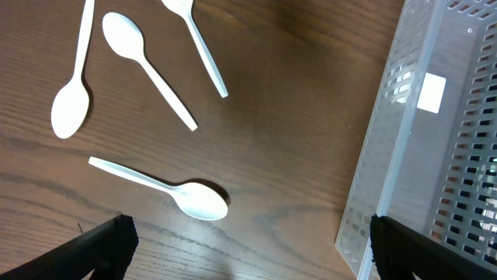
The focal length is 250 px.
Fingertips to the white basket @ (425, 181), what's the distance?
30.1 cm
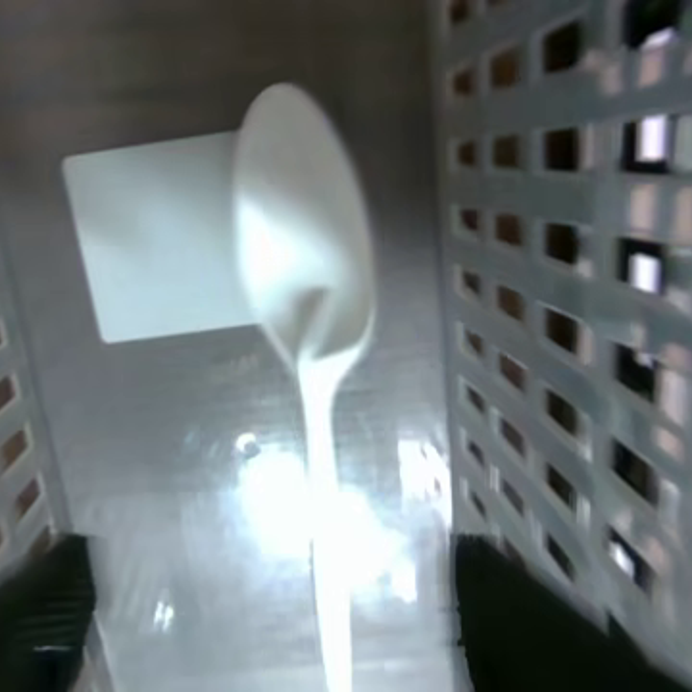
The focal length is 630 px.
Fingertips to the white plastic spoon, what's the distance?
8.2 cm
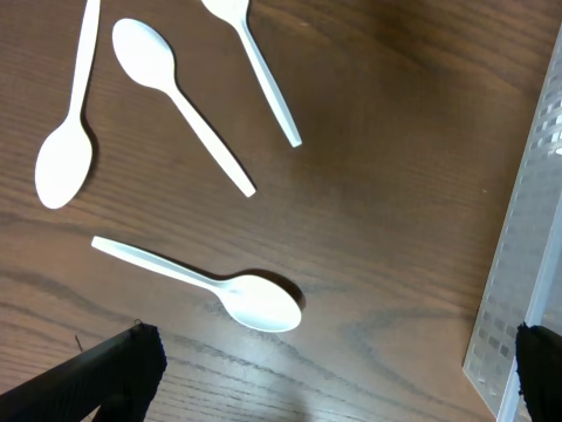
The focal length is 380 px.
Fingertips to the white plastic spoon @ (260, 305), what's the distance?
20.6 cm
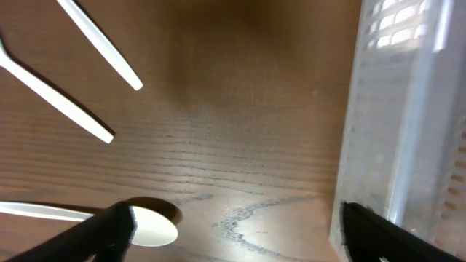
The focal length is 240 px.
Fingertips to the white spoon @ (156, 232), what's the distance?
15.5 cm
